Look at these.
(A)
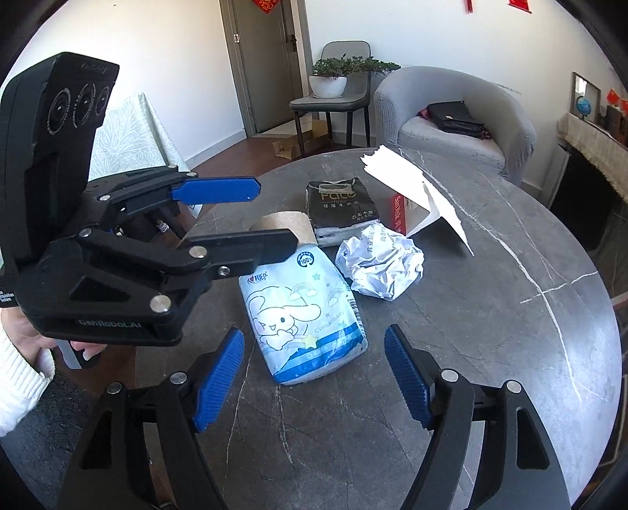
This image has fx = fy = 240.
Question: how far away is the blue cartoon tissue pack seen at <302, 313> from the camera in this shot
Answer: 13.3 cm

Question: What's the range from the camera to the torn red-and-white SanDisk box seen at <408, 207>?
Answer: 19.0 cm

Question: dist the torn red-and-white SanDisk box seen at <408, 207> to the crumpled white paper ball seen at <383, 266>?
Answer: 8.3 cm

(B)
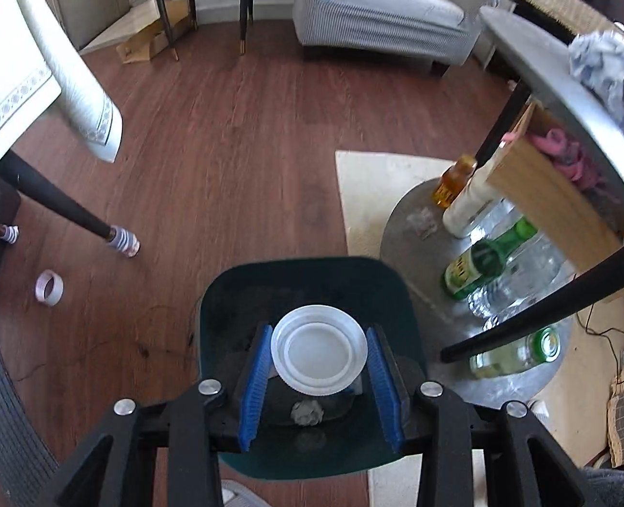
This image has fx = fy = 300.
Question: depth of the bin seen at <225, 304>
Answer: 34.2 cm

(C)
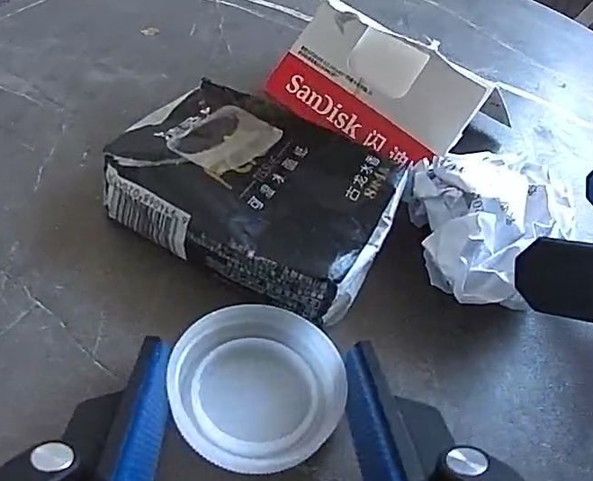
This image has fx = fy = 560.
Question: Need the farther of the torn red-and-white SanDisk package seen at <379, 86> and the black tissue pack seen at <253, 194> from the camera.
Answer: The torn red-and-white SanDisk package

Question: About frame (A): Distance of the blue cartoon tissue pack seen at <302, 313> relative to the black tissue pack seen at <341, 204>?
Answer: 10.7 cm

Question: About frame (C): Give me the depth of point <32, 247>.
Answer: 14.5 cm

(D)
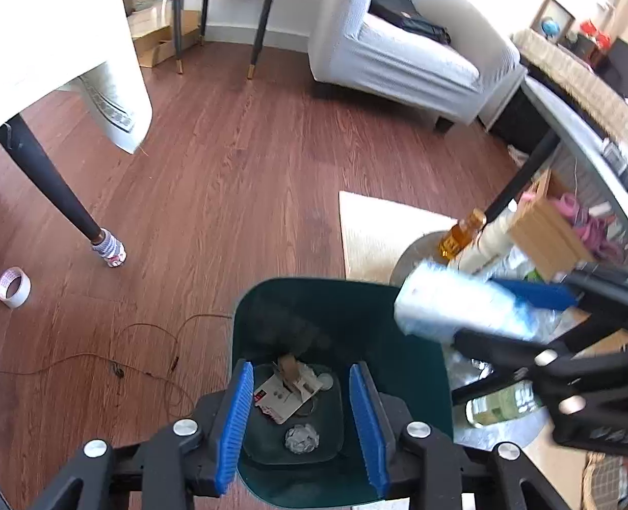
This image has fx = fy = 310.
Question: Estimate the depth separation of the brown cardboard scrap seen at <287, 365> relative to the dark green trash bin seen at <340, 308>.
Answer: 12.6 cm

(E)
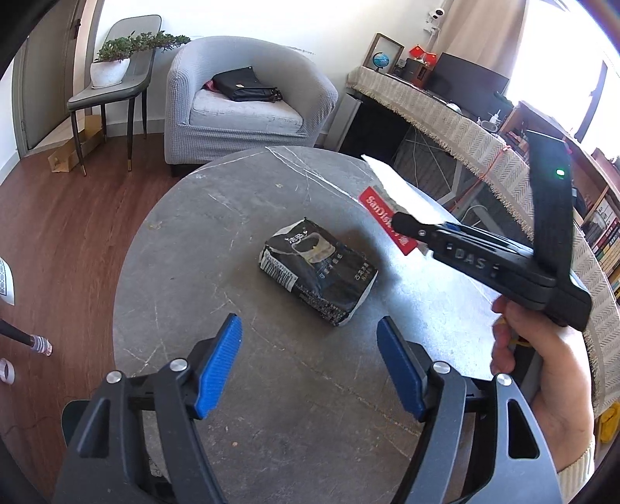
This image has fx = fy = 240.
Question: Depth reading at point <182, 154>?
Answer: 83.2 cm

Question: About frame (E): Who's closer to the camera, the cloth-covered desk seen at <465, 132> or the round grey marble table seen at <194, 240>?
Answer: The round grey marble table

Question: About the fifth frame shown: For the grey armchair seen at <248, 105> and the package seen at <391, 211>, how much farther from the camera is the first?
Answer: 63.9 cm

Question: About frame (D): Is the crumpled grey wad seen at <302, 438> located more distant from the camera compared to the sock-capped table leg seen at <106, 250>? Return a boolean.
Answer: False

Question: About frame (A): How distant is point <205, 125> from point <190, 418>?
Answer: 233.5 cm

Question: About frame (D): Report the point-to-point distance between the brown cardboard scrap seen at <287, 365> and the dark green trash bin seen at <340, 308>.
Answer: 19.1 cm

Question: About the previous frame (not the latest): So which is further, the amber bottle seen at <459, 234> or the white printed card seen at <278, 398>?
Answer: The amber bottle

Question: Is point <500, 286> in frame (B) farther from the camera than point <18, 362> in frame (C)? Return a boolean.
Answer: True

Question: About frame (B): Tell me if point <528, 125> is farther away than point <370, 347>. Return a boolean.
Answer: True

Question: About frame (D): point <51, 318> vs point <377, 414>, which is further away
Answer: Point <51, 318>

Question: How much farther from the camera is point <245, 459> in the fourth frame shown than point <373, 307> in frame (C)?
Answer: 25.9 cm

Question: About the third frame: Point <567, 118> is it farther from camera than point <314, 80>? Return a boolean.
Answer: True

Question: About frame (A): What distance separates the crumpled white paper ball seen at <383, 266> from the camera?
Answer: 13.8 cm

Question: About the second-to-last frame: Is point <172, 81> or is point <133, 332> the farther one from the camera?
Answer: Point <172, 81>

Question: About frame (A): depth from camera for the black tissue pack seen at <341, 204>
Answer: 19.9 cm

